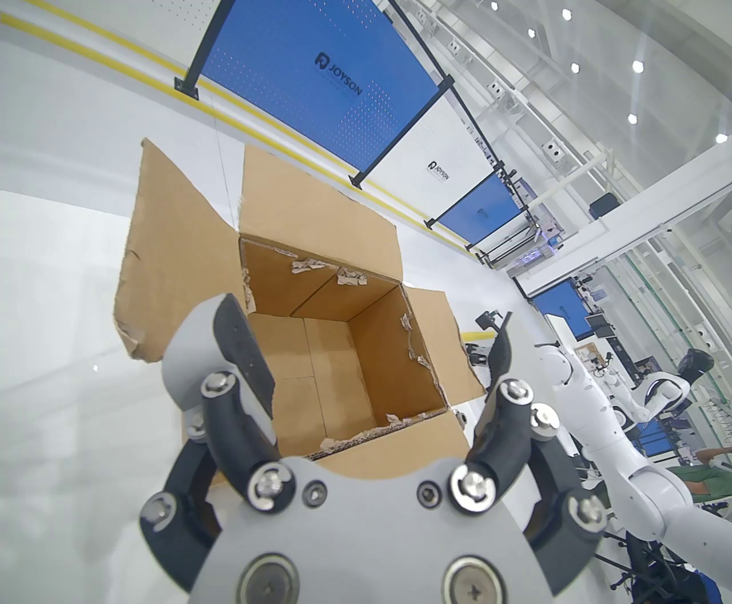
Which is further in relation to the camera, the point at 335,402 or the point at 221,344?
the point at 335,402

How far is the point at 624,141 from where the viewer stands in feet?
15.856

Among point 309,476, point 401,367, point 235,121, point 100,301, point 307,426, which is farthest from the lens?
point 235,121

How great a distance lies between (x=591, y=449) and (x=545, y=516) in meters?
0.633

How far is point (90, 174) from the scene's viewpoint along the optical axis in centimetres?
96.0

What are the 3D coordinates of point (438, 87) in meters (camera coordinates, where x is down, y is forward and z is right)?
(-1.696, 2.077, 0.524)

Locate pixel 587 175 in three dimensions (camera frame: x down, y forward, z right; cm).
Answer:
(-258.7, 528.7, 435.3)

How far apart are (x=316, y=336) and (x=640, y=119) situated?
7.003 m

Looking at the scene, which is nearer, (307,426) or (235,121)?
(307,426)

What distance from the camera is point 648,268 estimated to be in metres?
5.387

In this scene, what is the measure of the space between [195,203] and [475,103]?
22.186 ft

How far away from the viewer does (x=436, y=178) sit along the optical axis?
301.6 cm

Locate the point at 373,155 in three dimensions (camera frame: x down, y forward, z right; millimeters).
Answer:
(-1363, 2504, 13)

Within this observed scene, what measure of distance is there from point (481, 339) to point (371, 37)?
109.90 inches

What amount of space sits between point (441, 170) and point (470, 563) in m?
3.316

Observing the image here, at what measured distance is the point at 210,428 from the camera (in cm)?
7.0

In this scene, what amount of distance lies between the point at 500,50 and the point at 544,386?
7.742 m

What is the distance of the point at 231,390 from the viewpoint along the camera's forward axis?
7.6cm

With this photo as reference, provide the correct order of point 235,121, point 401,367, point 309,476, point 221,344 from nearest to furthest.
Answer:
point 309,476
point 221,344
point 401,367
point 235,121

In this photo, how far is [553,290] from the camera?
5660mm

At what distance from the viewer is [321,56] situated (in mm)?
1659

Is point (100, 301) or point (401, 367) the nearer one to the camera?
point (100, 301)

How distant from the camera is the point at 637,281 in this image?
5558mm
